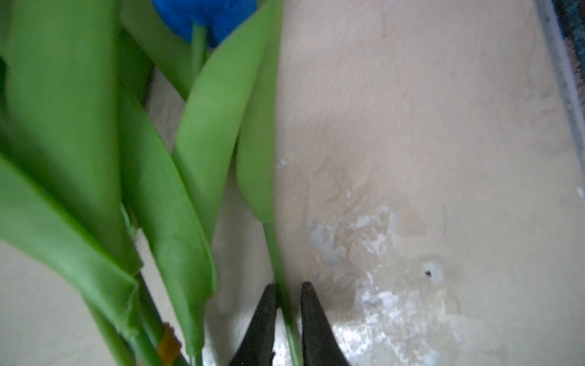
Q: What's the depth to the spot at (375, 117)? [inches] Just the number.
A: 4
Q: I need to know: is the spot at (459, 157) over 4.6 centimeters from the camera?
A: yes
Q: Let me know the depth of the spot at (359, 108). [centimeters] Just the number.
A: 10
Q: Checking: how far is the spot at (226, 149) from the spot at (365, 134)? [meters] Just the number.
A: 0.06
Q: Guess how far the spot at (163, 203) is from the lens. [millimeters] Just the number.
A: 65
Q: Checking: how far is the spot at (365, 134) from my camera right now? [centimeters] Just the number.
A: 10
